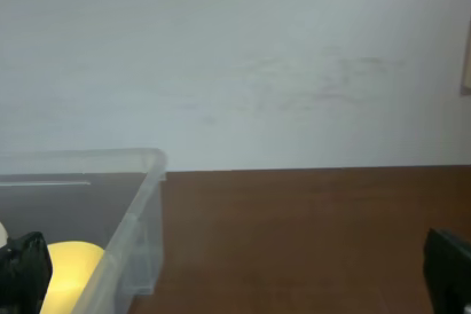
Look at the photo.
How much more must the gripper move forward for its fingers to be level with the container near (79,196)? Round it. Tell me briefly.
30 cm or so.
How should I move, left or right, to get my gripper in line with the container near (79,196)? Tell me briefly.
That's left.
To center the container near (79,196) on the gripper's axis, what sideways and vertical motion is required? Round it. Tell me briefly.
Shift 19 cm left and 21 cm down.
